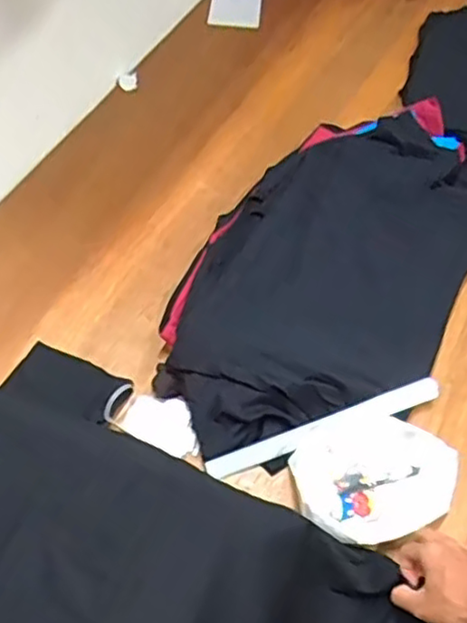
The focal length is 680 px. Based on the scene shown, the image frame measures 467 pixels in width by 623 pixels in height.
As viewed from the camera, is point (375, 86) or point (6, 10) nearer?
point (6, 10)

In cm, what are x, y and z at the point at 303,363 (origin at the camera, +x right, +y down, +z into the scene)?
(9.5, 7.0, 91.4)

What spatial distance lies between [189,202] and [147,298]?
232mm

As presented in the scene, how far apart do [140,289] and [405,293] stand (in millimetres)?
412

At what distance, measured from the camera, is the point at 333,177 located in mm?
1151

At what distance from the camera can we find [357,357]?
37.02 inches

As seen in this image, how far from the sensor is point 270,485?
2.871 ft

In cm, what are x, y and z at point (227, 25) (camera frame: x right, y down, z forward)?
(-1.2, -62.9, 153.5)

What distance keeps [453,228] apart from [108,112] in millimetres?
689

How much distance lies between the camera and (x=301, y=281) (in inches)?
39.41

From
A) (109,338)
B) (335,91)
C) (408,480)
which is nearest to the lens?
(408,480)

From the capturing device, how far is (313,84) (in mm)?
1375

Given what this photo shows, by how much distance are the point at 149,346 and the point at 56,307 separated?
16.3 centimetres

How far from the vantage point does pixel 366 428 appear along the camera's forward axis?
88.4 cm

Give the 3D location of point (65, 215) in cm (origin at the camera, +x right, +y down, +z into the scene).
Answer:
(-27.9, -15.9, 114.8)

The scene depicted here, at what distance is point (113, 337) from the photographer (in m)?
1.000

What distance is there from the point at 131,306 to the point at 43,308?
14.1 cm

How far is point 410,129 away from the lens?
4.013ft

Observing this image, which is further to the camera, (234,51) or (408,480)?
(234,51)

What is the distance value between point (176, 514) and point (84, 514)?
9.8 cm

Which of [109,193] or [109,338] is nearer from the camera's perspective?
[109,338]

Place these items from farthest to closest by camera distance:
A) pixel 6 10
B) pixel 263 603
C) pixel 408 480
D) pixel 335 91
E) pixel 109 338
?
pixel 335 91, pixel 6 10, pixel 109 338, pixel 408 480, pixel 263 603

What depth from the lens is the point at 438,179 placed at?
1177 mm
